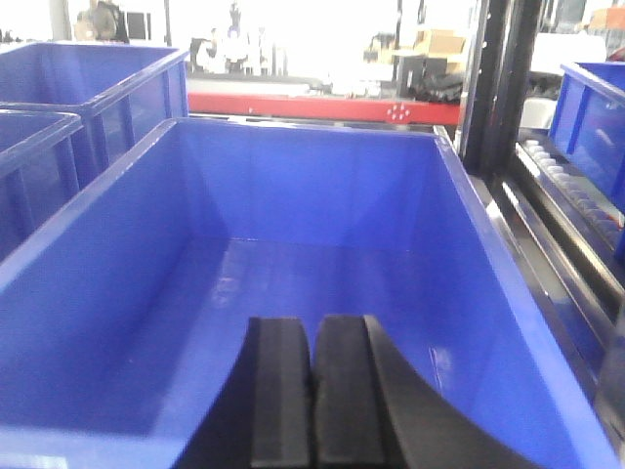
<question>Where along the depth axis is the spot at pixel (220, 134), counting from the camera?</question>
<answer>I'd estimate 62.5 centimeters.</answer>
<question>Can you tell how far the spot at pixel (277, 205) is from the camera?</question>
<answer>66.5 centimeters, roughly.</answer>
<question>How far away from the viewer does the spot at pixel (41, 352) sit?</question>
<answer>That's 35.0 centimeters.</answer>
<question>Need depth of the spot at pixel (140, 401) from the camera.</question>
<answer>The spot at pixel (140, 401) sits about 43.6 centimeters away.</answer>
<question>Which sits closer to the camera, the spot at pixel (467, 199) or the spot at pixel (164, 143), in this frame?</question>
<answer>The spot at pixel (467, 199) is nearer the lens.</answer>
